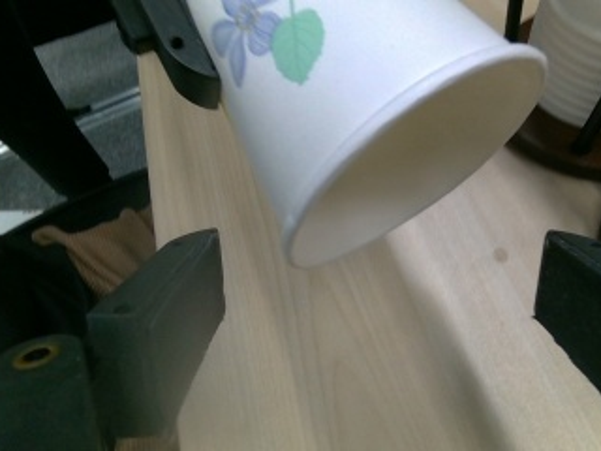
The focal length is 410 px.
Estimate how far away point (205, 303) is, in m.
0.082
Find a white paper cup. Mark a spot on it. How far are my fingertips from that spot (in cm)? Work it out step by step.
Where the fingertips would meet: pixel (375, 248), depth ≈ 11.2 cm
White paper cup: pixel (380, 91), depth ≈ 6.0 cm
Ahead = object depth - fingertip depth = 6.0 - 11.2 = -5.2 cm
Right of the fingertips ≈ -0.3 cm
Down from the fingertips ≈ -2.6 cm
Total distance = √(ahead² + right² + down²) = √((-5.2)² + (-0.3)² + (-2.6)²) = 5.8 cm
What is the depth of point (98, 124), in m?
1.237
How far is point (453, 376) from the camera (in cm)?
15.5
